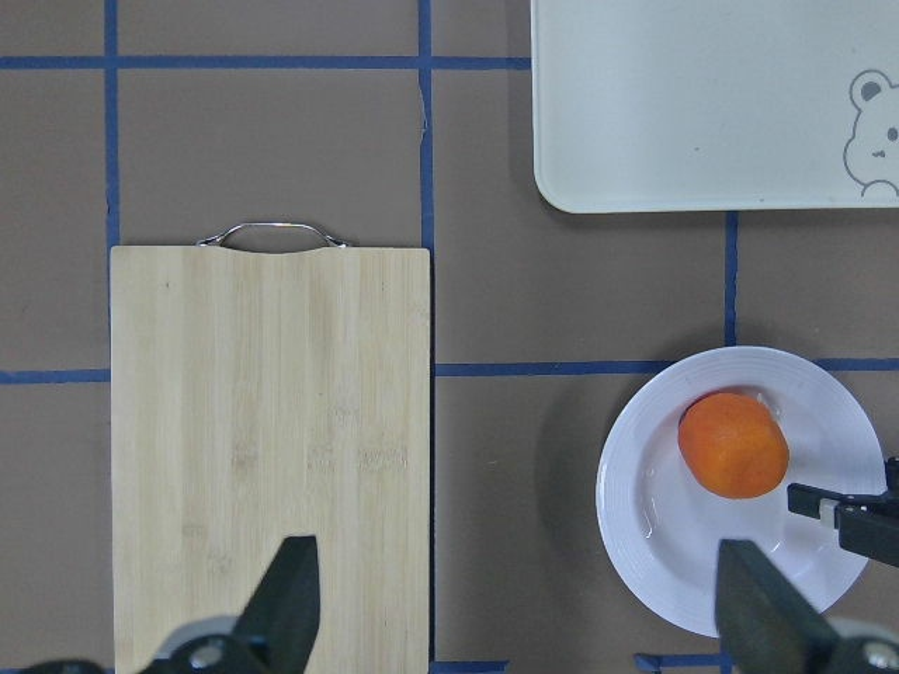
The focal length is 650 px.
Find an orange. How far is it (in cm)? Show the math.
Location: (735, 450)
Edges: (708, 396), (758, 496)
Size in the image = sqrt((758 - 708)^2 + (496 - 396)^2) = 112 px
Actual size ≈ 7.6 cm
Distance from the camera = focal length * actual size / size in the image = 650 * 7.6 / 112 = 44.1 cm
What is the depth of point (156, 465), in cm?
49.7
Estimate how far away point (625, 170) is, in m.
0.51
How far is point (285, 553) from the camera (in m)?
0.14
